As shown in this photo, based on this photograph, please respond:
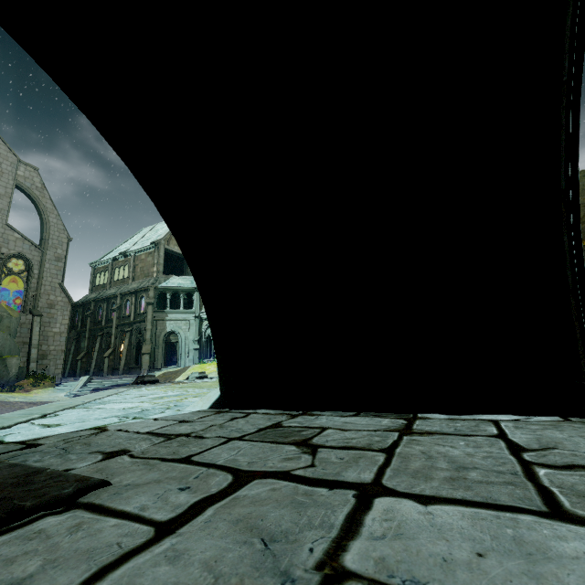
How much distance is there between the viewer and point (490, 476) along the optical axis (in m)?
1.27

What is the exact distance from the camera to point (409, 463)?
148cm

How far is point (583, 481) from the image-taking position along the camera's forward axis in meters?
1.19

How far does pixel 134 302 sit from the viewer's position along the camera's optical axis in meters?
32.0

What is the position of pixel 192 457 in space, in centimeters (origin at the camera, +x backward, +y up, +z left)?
(-179, -101, 61)

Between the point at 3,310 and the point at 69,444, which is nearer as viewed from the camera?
the point at 69,444

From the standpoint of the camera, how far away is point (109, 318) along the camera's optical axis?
33.6 m

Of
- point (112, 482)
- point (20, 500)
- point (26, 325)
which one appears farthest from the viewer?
point (26, 325)

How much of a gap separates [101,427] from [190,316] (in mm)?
30483

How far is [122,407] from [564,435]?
5.30m

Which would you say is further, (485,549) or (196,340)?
(196,340)

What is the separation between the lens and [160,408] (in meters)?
4.28

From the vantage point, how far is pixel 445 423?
2.36 m

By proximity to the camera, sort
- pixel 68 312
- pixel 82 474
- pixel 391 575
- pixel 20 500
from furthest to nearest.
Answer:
pixel 68 312 → pixel 82 474 → pixel 20 500 → pixel 391 575

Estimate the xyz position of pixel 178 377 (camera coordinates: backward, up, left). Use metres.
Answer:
(-20.45, -5.98, 7.96)

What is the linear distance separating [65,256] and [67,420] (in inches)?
1294

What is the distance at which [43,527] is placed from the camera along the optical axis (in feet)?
3.43

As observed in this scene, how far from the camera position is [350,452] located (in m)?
1.74

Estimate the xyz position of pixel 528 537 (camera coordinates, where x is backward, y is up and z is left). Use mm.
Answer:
(-848, -712, -685)

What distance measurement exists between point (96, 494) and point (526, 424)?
2.76m

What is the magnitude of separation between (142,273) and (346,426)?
36915 mm

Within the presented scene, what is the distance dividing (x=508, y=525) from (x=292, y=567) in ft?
2.24

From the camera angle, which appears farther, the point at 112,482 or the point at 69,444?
the point at 69,444
